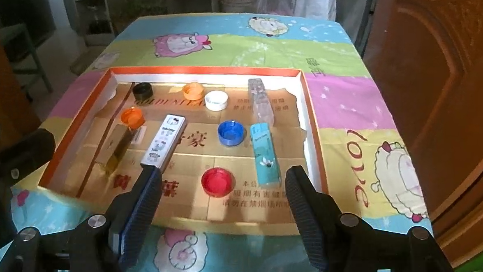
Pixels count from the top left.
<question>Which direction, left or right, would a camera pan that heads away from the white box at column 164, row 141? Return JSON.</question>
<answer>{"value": "right"}</answer>
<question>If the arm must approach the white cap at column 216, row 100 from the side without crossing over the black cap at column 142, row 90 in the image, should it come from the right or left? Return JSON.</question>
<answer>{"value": "right"}</answer>
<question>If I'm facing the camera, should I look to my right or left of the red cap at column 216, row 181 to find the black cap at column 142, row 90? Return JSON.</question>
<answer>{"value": "right"}</answer>
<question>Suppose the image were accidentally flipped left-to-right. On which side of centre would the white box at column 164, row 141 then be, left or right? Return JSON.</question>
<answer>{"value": "right"}</answer>
